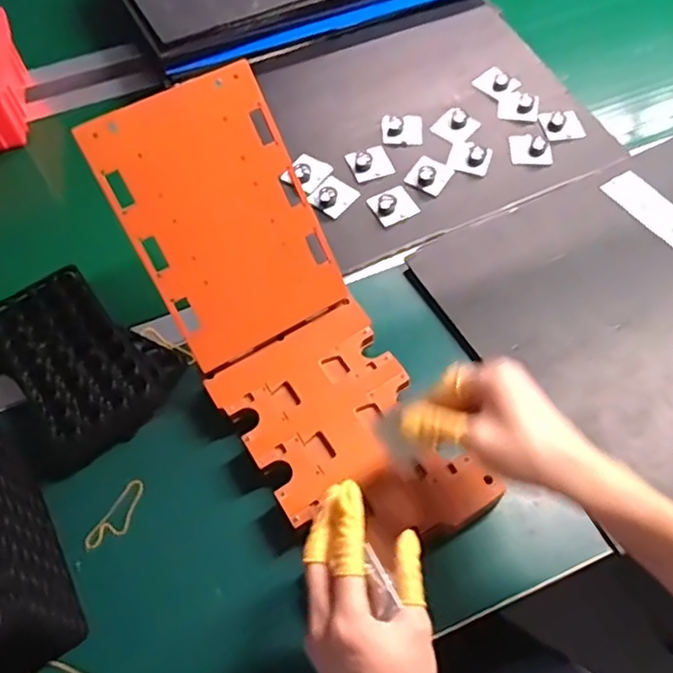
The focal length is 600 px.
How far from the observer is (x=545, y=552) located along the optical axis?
0.543 metres

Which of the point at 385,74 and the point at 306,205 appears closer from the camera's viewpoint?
the point at 306,205

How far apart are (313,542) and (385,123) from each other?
54.0 cm

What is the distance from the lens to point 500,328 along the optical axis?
1.965ft

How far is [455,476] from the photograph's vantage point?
50.2 centimetres

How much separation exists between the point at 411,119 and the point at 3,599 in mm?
647

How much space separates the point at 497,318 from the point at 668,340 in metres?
0.164

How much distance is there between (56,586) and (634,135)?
1572 mm

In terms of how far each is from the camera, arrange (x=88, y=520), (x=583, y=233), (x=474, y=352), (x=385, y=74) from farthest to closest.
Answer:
(x=385, y=74) → (x=583, y=233) → (x=474, y=352) → (x=88, y=520)

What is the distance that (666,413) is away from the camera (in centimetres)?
53.8

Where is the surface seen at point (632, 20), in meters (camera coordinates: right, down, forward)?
(0.679, -0.726, 1.383)

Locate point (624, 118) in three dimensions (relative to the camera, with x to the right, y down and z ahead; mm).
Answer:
(745, -563, 1558)

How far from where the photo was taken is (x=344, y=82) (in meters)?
0.817

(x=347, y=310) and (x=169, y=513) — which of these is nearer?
(x=169, y=513)

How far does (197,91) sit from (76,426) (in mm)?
313

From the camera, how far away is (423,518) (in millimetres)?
487

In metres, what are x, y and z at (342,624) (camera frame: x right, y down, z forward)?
(0.004, 0.172, 0.360)

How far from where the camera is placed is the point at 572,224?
670 mm

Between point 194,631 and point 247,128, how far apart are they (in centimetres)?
43.4

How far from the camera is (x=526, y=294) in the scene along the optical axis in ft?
1.986

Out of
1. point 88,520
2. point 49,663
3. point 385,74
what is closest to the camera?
point 49,663

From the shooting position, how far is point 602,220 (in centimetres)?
67.5

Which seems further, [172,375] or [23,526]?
[172,375]
